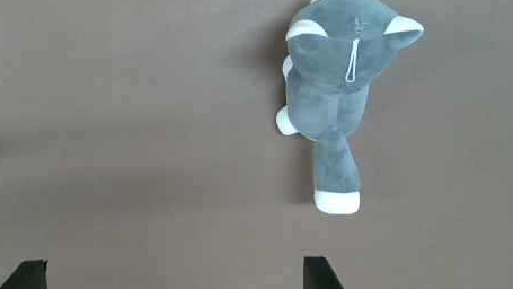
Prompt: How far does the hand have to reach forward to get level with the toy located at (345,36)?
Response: 11.5 in

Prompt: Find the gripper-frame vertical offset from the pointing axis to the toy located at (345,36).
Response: 3.8 in up

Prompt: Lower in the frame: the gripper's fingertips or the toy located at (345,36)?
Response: the gripper's fingertips

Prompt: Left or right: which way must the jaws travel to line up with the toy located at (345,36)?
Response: right

